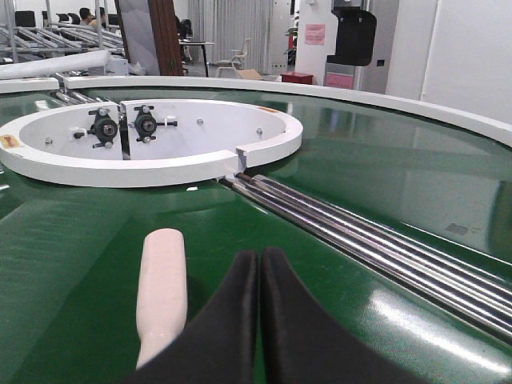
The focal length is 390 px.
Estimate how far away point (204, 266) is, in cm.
44.0
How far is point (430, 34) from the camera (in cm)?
334.9
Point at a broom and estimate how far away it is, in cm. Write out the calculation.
Pixel: (162, 292)
Opposite edges: (137, 298), (187, 298)
Apparent size = 187 - 137 = 50 px
True size ~ 3.8 cm
Depth = focal length * true size / apparent size = 390 * 3.8 / 50 = 29.6 cm
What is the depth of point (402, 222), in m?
0.56
